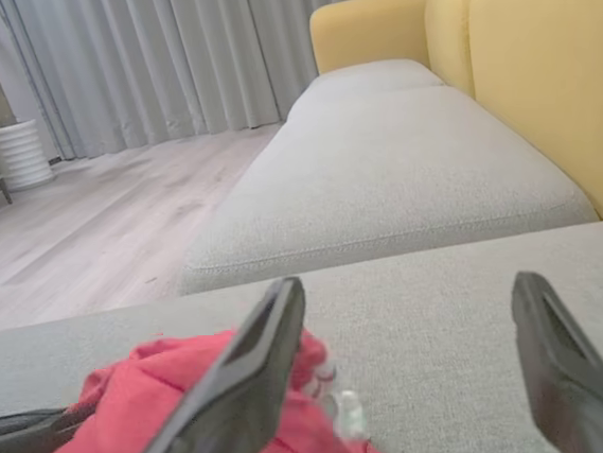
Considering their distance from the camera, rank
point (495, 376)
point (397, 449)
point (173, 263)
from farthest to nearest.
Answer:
point (173, 263) > point (495, 376) > point (397, 449)

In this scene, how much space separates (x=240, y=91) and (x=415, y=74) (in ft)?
6.773

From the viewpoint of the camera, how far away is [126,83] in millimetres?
3842

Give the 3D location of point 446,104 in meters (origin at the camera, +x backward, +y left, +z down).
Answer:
(-1.178, -0.334, -0.283)

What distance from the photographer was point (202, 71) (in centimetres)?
375.9

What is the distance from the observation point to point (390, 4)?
264.5 centimetres

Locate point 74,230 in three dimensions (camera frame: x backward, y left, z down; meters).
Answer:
(-2.285, 0.891, 0.021)

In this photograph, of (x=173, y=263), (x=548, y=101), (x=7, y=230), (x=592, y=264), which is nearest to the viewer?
(x=592, y=264)

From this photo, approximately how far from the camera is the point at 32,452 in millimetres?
233

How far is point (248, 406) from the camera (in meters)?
0.081

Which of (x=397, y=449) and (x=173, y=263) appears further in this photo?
(x=173, y=263)

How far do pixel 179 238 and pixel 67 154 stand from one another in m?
2.551

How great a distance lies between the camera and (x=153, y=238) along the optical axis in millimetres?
1946

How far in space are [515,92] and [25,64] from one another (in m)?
3.640

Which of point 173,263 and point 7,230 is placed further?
point 7,230

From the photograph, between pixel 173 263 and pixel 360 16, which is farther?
pixel 360 16

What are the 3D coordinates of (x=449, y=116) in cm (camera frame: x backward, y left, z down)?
(-105.1, -30.5, -22.9)

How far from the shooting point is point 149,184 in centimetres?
280.1

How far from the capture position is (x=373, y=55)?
2.744m

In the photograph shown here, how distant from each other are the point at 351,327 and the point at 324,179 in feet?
1.465

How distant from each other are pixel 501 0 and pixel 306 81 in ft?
8.906

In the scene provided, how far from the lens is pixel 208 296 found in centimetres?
49.9

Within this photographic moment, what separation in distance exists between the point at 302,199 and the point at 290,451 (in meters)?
0.563
